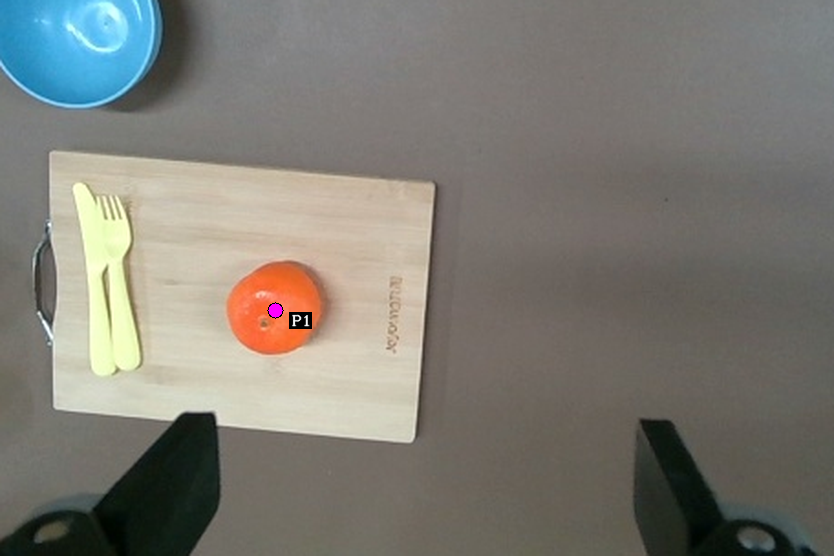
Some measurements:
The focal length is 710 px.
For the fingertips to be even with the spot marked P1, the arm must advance fifteen inches.
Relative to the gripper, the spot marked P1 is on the left.
